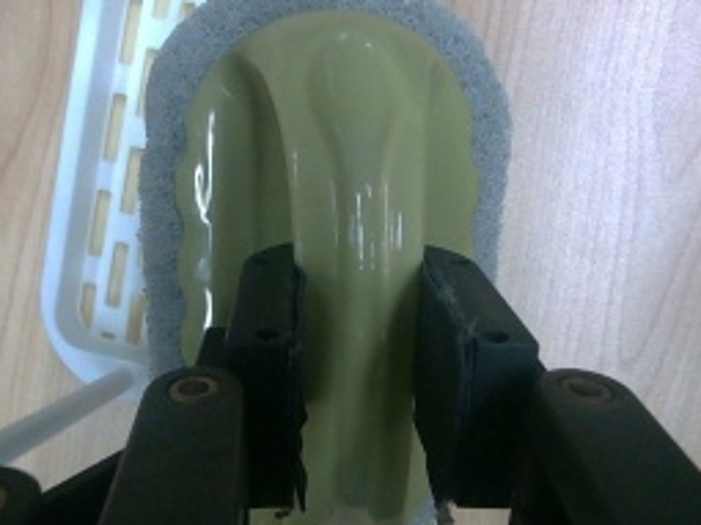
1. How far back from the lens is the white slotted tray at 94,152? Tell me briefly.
About 19.9 cm.
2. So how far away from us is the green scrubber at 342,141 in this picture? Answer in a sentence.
It's about 9.7 cm away.
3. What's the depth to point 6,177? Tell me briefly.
20.6 cm, roughly.
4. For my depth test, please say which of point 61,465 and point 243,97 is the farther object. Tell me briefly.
Point 61,465.
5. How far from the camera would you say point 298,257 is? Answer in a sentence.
Its depth is about 9.7 cm.
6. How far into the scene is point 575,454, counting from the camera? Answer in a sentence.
I'd estimate 6.4 cm.
